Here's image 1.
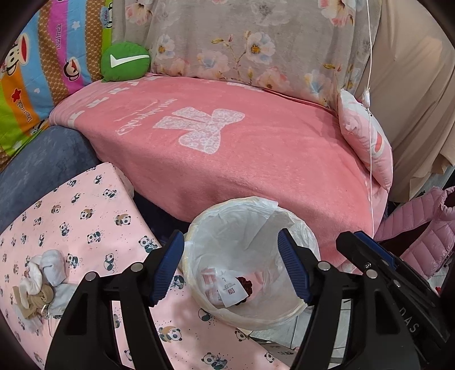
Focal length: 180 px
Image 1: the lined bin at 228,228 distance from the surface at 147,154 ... 27.4 centimetres
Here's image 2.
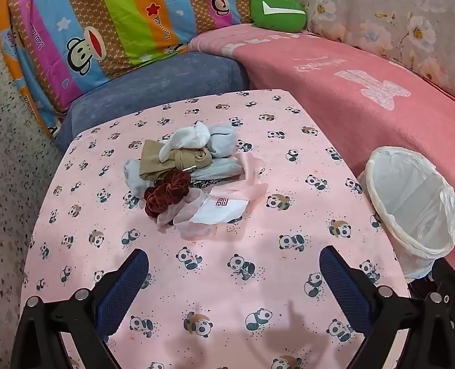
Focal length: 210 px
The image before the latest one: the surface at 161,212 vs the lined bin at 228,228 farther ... the surface at 161,212
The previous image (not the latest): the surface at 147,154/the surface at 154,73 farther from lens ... the surface at 154,73
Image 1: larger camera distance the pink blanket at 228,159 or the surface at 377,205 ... the surface at 377,205
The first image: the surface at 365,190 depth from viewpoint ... 42.5 centimetres
